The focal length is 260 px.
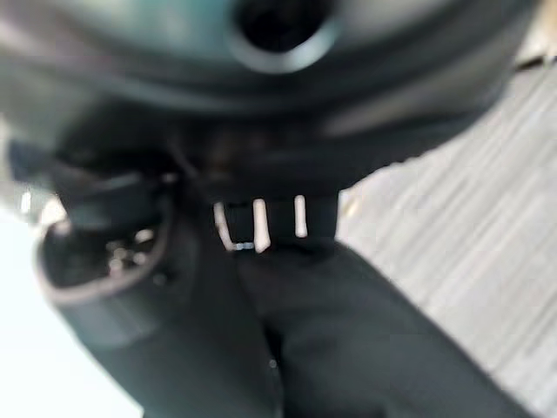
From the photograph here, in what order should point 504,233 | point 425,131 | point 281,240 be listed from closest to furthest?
point 425,131 < point 281,240 < point 504,233

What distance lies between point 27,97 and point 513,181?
112.6 centimetres

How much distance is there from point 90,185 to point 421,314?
100 millimetres

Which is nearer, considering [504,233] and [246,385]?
[246,385]

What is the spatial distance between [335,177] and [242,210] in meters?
0.048

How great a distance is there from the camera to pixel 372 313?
0.082m

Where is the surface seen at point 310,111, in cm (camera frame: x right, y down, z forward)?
(0.6, -2.1, 5.1)

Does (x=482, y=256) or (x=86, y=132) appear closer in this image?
(x=86, y=132)

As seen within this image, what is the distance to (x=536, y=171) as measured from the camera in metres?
0.790

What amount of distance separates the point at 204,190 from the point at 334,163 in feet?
0.112

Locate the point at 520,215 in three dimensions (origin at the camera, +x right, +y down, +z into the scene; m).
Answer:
(0.697, -0.007, 0.753)

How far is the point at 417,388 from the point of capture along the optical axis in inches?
2.78

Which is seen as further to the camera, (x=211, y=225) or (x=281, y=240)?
(x=281, y=240)

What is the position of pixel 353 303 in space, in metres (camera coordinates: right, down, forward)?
(0.024, 0.027, 0.083)

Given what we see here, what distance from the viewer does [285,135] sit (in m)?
0.054

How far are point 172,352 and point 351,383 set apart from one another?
4.9 centimetres

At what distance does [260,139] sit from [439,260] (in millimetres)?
992

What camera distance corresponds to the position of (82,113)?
4.7 centimetres

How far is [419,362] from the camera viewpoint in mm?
74

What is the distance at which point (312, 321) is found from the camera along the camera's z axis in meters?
0.079

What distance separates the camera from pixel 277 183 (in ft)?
0.247

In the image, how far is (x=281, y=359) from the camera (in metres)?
0.078

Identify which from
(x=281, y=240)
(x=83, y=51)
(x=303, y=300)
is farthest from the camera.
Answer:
(x=281, y=240)
